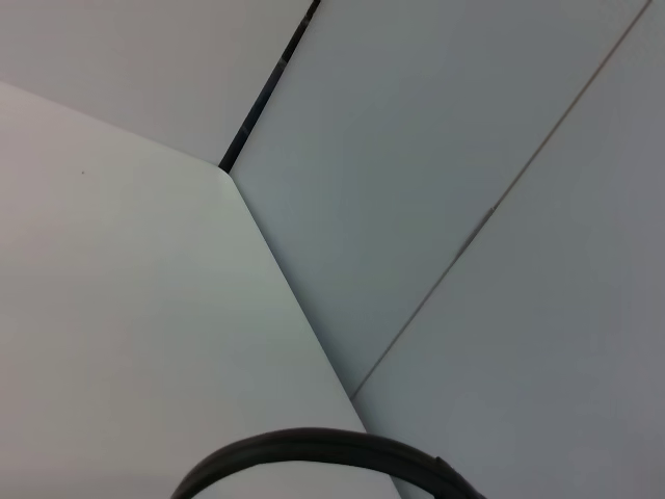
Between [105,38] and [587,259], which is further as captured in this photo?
[105,38]

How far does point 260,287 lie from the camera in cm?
61.8

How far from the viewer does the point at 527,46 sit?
490 millimetres

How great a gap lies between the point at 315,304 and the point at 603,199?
0.303 metres

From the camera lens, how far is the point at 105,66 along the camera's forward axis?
697 millimetres

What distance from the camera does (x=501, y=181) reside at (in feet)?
1.582

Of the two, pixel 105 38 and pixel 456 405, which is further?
pixel 105 38

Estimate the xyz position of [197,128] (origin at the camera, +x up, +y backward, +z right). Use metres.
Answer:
(0.153, -0.784, -0.176)

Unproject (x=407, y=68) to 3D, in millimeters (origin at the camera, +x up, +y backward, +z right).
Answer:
(173, -595, 64)

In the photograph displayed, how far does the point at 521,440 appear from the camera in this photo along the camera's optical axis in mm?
424

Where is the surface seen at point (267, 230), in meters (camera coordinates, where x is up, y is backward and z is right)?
(0.024, -0.730, -0.084)

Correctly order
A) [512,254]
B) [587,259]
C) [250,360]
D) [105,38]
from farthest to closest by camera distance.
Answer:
[105,38] → [250,360] → [512,254] → [587,259]

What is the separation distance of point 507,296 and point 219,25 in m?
0.464

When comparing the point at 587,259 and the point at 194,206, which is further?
the point at 194,206

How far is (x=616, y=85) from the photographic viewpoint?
0.425 m

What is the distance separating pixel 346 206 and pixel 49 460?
367 millimetres

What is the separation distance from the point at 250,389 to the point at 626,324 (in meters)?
0.264

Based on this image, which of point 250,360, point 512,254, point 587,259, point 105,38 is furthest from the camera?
point 105,38

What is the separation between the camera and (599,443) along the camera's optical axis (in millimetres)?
384

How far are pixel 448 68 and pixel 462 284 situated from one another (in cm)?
19.6

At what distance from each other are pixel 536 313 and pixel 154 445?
26.3 cm

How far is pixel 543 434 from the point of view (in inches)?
16.22

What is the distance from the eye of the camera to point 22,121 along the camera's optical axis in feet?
2.042
